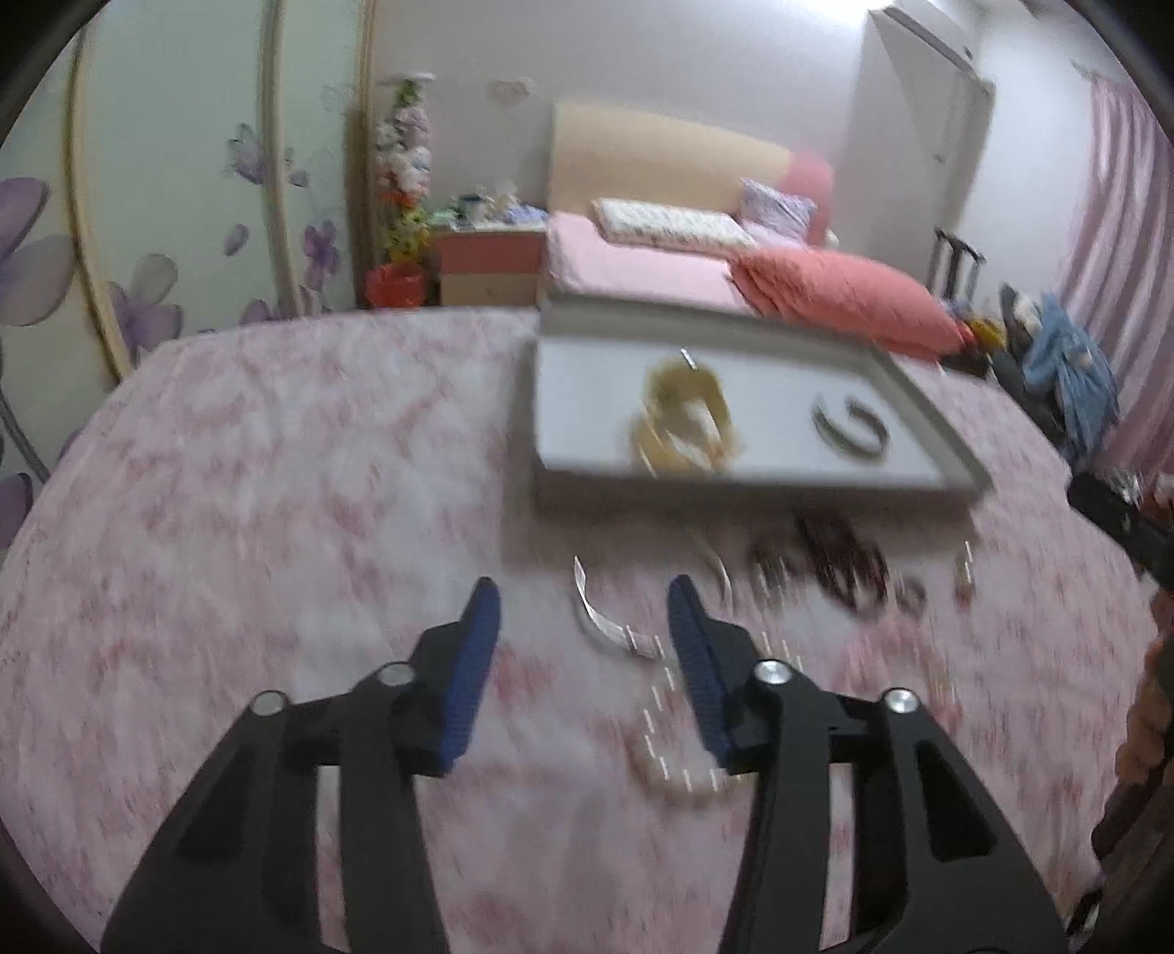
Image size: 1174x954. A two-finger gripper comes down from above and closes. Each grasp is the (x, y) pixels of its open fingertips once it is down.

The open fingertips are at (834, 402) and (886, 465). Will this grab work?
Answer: Yes

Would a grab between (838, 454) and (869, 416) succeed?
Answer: Yes

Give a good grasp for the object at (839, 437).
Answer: [[804, 402], [894, 459]]

